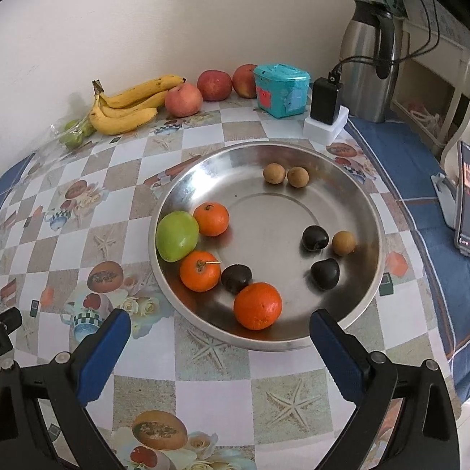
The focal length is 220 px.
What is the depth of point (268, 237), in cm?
22.5
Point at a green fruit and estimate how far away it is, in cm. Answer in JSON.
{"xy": [177, 236], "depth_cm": 18.8}
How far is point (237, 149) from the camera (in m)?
0.252
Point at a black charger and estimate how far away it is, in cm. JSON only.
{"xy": [326, 96], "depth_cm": 22.7}
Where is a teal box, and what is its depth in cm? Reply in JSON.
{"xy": [281, 90], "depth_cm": 27.9}
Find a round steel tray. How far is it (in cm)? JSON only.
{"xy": [357, 188], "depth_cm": 20.2}
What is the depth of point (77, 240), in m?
0.265
